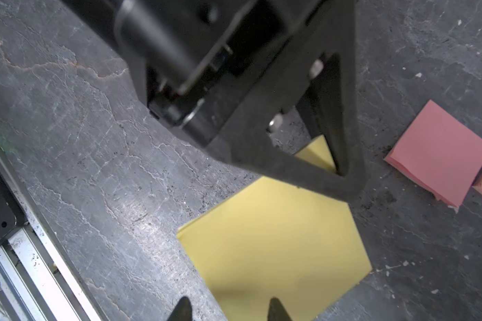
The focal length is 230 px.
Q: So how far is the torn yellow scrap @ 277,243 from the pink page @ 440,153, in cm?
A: About 23.9 cm
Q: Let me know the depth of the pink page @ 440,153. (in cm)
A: About 23.6 cm
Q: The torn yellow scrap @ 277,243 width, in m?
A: About 0.076 m
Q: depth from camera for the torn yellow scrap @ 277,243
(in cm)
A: About 10.4 cm
